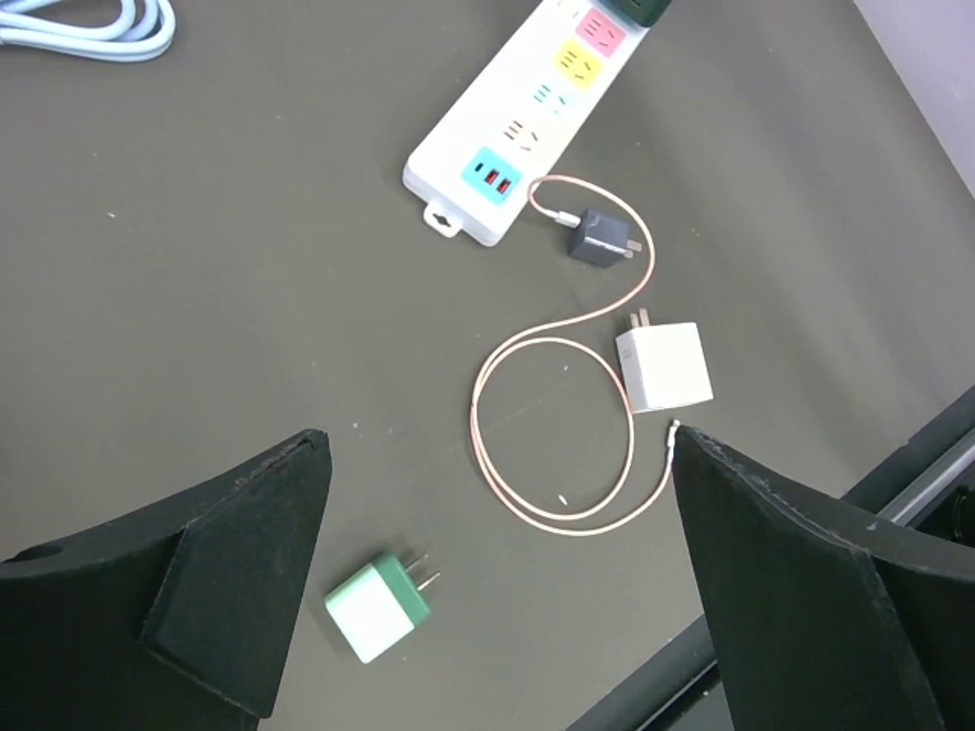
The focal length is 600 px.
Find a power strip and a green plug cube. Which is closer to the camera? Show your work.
Power strip: pixel (509, 128), depth ≈ 41.3 cm
Green plug cube: pixel (377, 608), depth ≈ 32.0 cm
Depths: 32.0 < 41.3
Closer: green plug cube
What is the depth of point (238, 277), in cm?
36.3
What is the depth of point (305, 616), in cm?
33.2
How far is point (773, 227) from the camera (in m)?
0.510
